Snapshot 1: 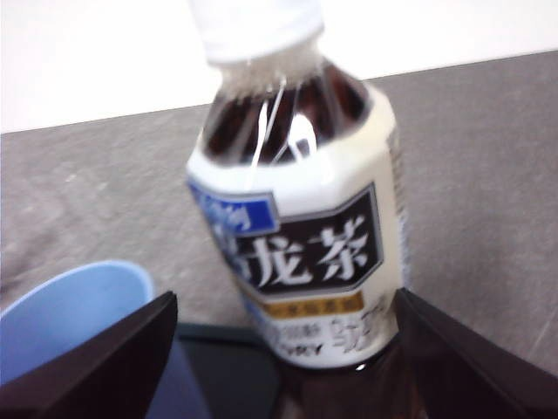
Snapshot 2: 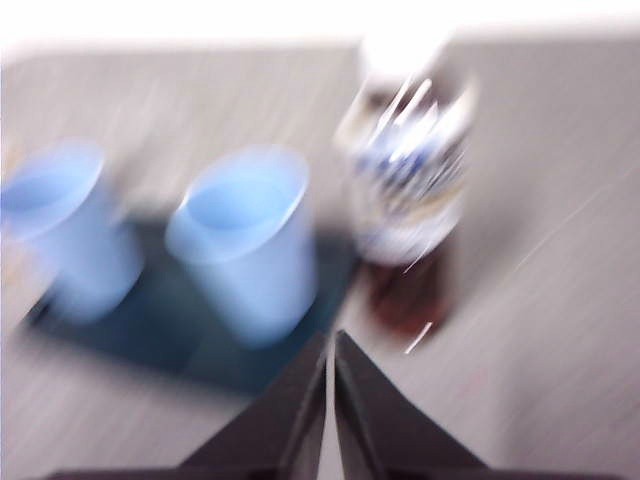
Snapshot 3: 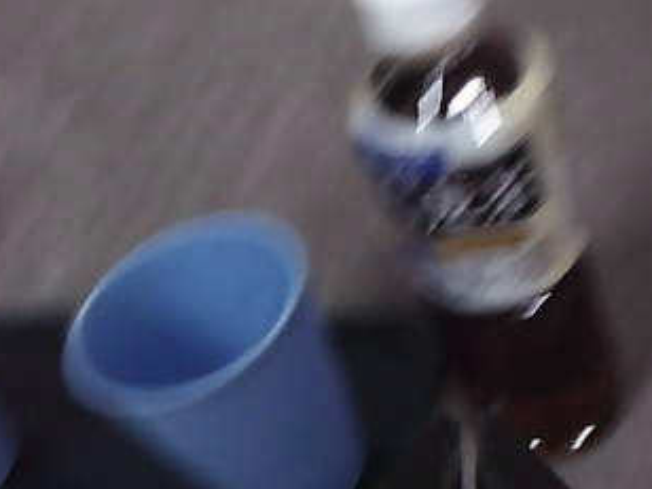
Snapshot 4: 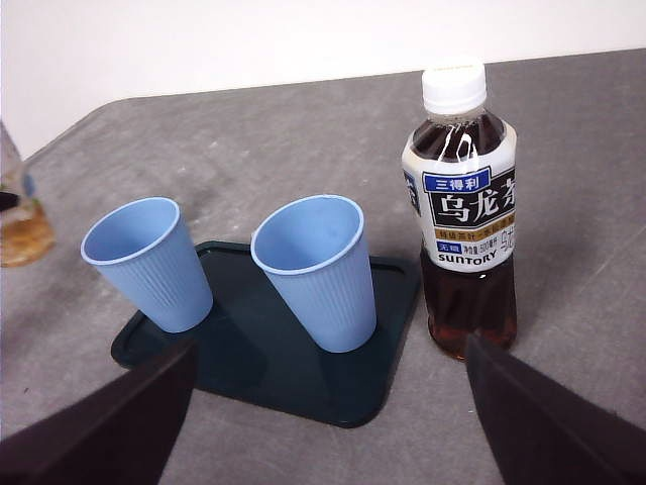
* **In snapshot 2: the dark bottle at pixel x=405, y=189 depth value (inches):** 8.8
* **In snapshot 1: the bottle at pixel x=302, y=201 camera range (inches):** 3.6
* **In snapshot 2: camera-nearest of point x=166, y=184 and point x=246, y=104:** point x=166, y=184
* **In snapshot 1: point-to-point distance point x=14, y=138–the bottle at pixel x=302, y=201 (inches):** 34.4
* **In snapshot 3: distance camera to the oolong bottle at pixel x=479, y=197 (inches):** 10.1
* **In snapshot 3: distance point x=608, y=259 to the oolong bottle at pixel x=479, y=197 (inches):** 7.7
